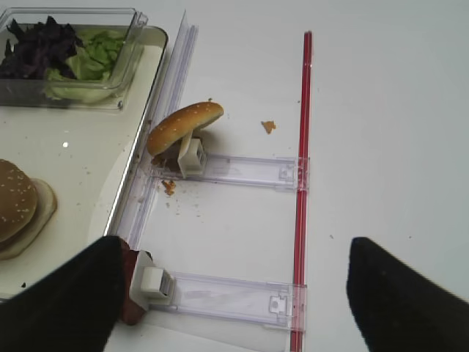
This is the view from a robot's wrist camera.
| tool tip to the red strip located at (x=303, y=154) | 29.5 cm |
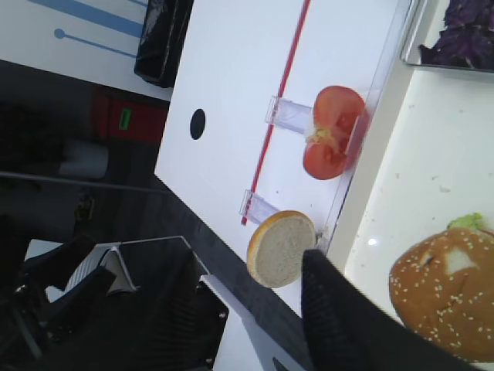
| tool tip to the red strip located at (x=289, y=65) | 43.4 cm |
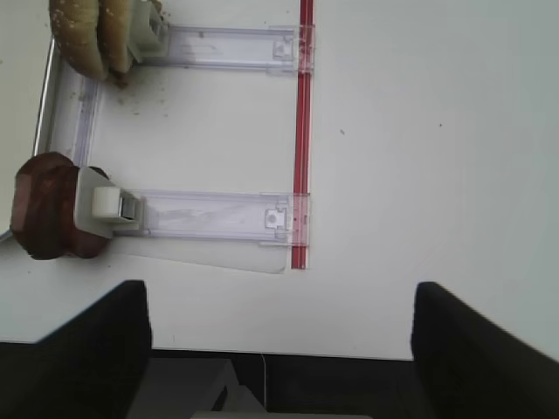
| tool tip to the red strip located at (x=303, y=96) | 23.8 cm |
